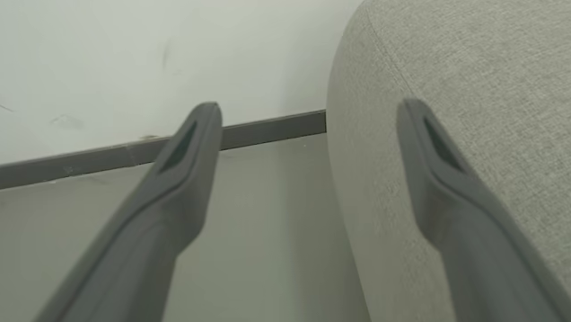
The spot at pixel (452, 0) has a depth from the camera of 30.7cm.
The spot at pixel (252, 275) has a depth from the camera of 59.1cm.
The spot at pixel (57, 138) has a depth from the camera of 72.1cm.
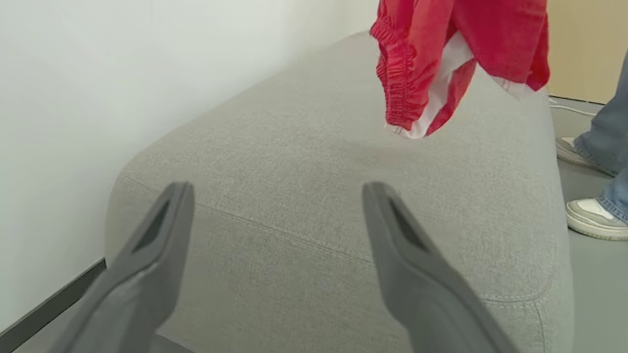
The spot at pixel (504, 297) has a depth from the camera of 40.4cm.
The spot at pixel (406, 180) has a depth from the camera of 50.4cm.
The spot at pixel (141, 3) has a depth from the camera of 73.4cm.
